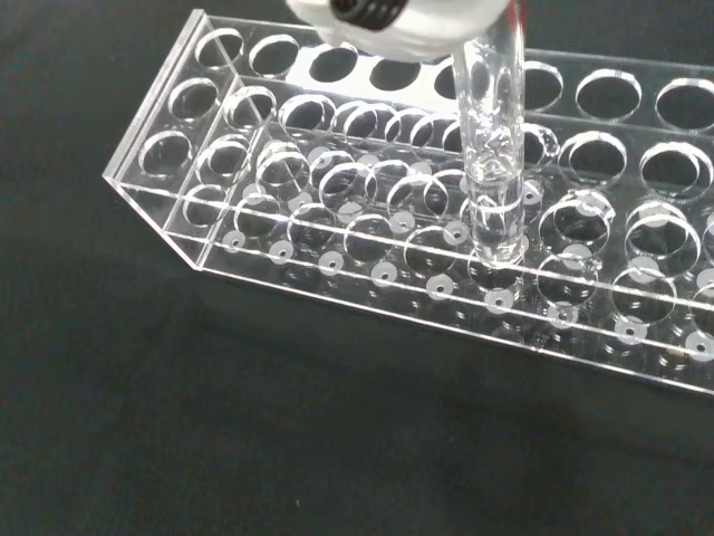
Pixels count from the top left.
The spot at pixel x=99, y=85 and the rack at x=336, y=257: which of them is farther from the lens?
It's the spot at pixel x=99, y=85.
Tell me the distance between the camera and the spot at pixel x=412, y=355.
Estimated at 265 millimetres.
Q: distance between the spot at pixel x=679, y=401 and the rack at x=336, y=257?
Looks like 137 millimetres.
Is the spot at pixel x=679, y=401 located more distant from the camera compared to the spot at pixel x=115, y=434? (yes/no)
No.
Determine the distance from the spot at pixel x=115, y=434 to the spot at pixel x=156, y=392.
I get 22 millimetres.
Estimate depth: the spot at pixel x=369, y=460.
Estimated at 251 millimetres.
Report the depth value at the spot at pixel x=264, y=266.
Looks like 294 millimetres.
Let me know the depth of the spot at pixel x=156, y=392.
Estimated at 281 millimetres.
